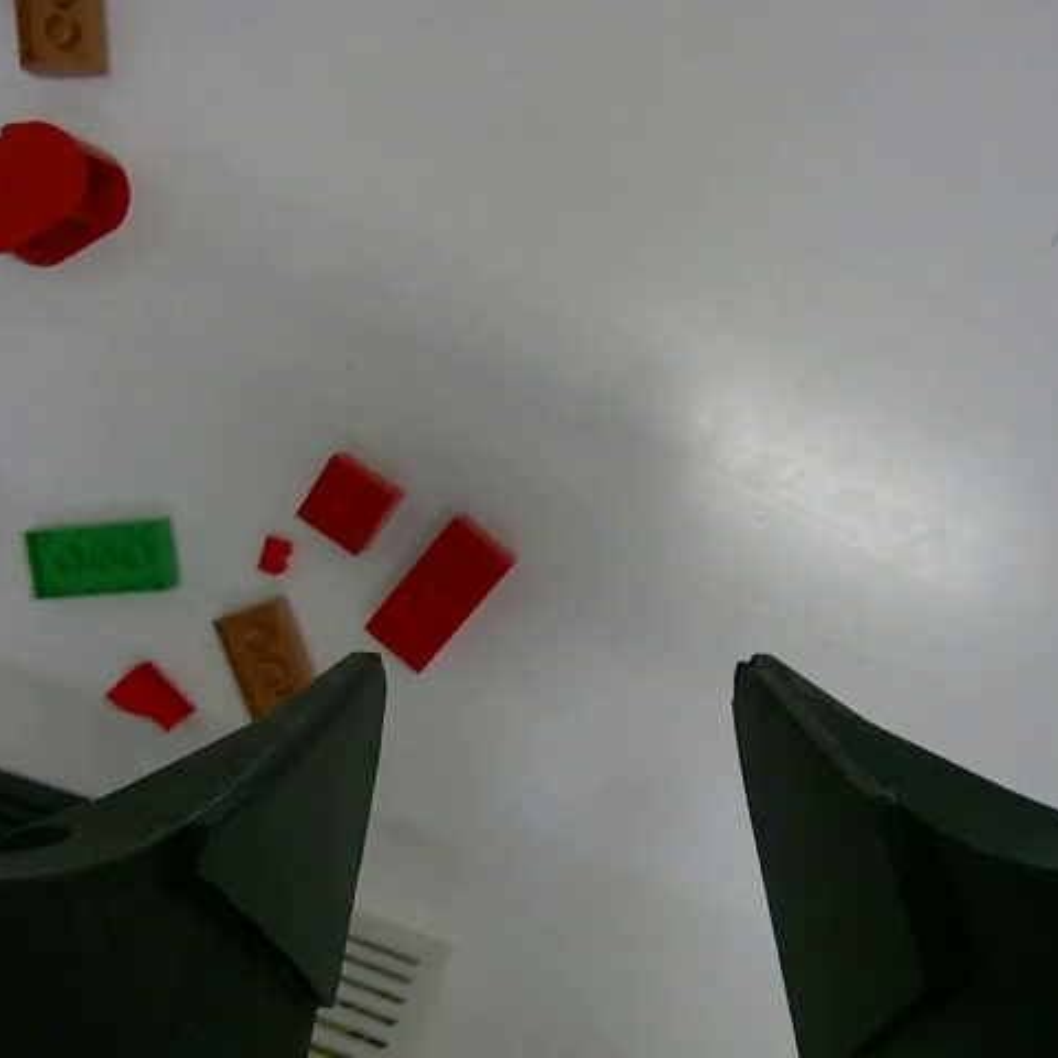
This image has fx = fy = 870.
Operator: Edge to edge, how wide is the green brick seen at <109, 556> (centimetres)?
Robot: 3.1 centimetres
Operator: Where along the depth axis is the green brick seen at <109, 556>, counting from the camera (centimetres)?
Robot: 37.9 centimetres
